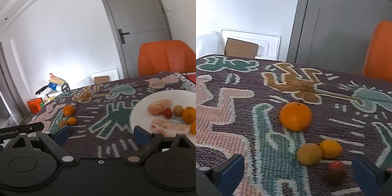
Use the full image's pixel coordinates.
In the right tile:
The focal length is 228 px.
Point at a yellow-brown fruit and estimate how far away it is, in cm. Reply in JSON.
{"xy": [309, 154], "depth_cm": 24.4}
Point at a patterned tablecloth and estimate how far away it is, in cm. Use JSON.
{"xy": [204, 113], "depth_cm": 29.4}
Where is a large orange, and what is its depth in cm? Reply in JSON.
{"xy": [295, 116], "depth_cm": 29.5}
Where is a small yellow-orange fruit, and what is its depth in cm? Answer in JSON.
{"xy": [330, 149], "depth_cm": 26.1}
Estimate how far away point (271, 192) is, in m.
0.207
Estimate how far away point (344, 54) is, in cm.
176.8
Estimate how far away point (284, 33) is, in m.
1.655
